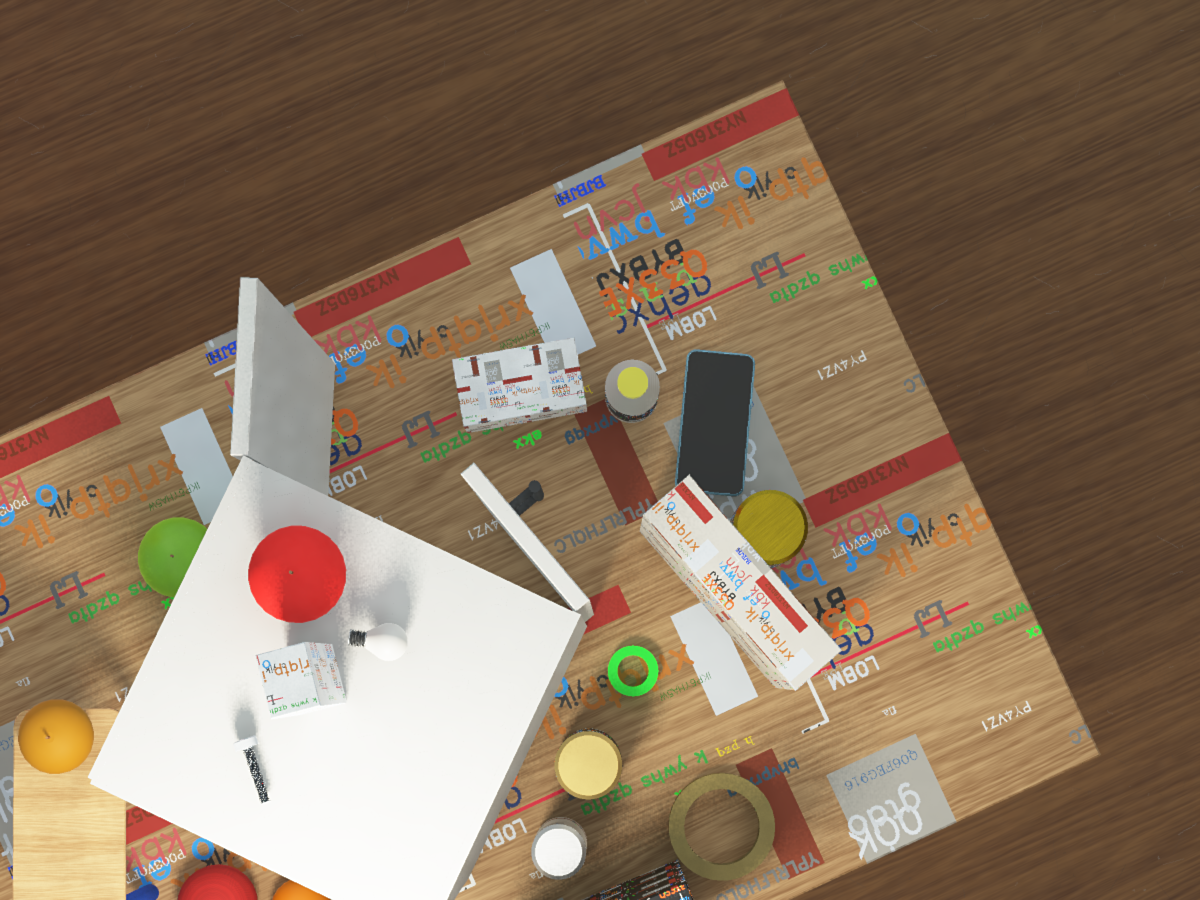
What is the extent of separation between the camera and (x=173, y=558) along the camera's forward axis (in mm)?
2675

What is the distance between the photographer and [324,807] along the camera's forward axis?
211.9 centimetres

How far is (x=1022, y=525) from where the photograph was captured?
3.517 m

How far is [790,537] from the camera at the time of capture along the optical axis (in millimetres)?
2639

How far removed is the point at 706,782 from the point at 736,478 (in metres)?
0.310

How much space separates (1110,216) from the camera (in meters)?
3.549

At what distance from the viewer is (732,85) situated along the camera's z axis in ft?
11.697

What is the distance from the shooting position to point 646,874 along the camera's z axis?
2699 millimetres

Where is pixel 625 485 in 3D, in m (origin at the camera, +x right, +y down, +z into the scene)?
(0.026, 0.036, 2.754)

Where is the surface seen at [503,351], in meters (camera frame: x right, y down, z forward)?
(-0.097, -0.099, 2.690)

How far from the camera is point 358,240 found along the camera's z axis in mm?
3550

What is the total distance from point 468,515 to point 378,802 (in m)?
0.668

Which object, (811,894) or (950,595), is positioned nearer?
(950,595)

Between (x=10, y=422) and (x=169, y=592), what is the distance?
0.926 m

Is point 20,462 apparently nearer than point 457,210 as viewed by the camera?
Yes

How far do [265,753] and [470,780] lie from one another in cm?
16.3

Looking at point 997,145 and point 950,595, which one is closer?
point 950,595

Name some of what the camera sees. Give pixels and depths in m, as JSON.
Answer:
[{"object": "box", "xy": [519, 385], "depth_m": 2.687}]
